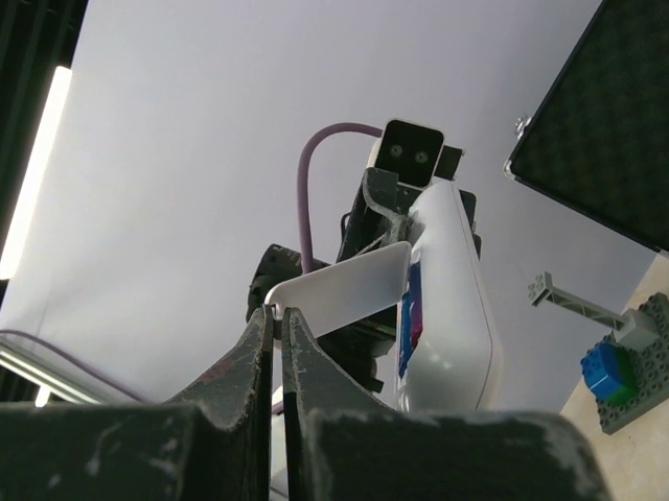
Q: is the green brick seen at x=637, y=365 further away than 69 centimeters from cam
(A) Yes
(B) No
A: B
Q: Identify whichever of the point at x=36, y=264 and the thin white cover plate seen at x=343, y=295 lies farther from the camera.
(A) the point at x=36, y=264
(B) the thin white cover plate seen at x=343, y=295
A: A
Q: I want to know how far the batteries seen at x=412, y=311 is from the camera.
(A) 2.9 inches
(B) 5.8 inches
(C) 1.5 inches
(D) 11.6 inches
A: B
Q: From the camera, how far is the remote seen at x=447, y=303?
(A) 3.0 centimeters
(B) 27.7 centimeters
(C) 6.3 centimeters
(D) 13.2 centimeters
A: D
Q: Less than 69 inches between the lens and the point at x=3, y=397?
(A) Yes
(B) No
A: B
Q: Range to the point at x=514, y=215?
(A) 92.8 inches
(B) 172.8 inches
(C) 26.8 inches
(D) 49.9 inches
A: C
